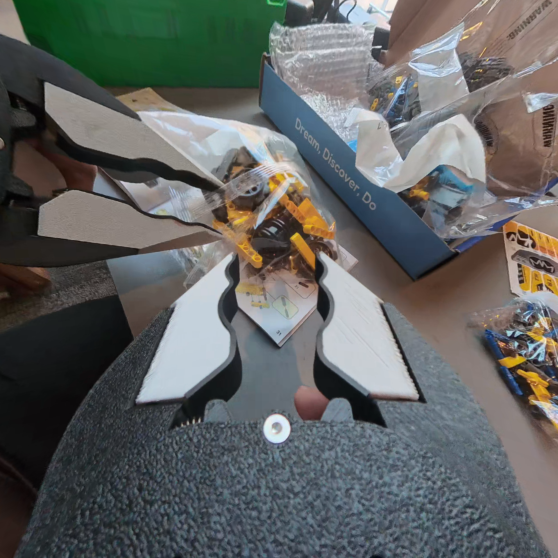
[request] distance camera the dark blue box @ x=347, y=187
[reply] The dark blue box @ x=347, y=187 sits about 26.6 cm away.
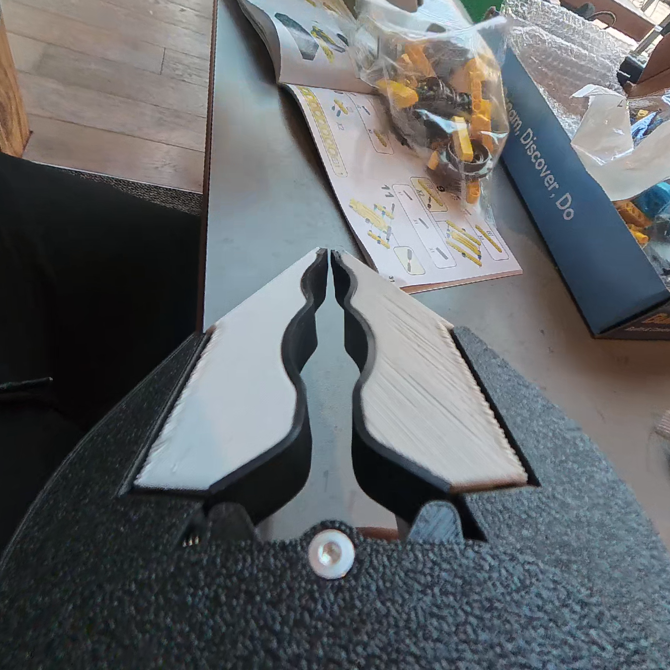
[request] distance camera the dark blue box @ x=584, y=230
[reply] The dark blue box @ x=584, y=230 sits about 28.2 cm away.
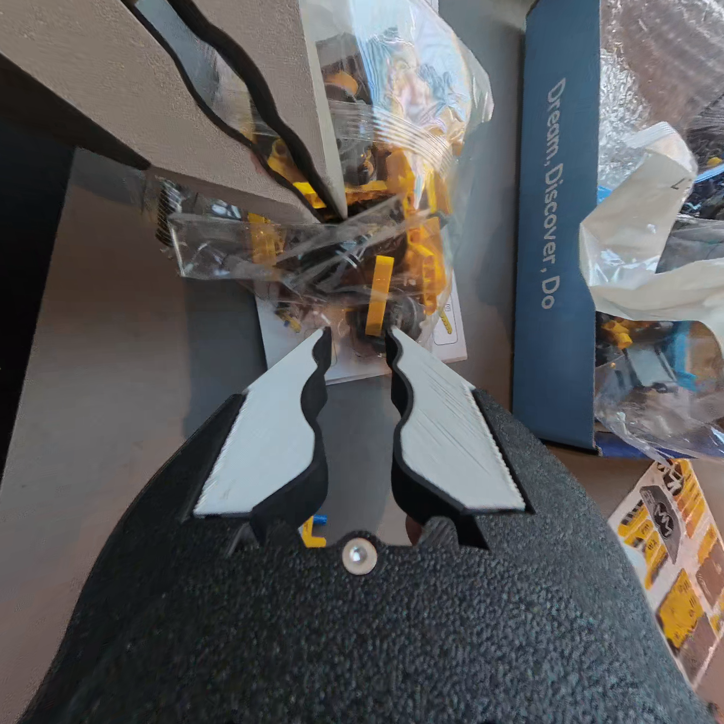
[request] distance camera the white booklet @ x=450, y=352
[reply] The white booklet @ x=450, y=352 sits about 19.6 cm away.
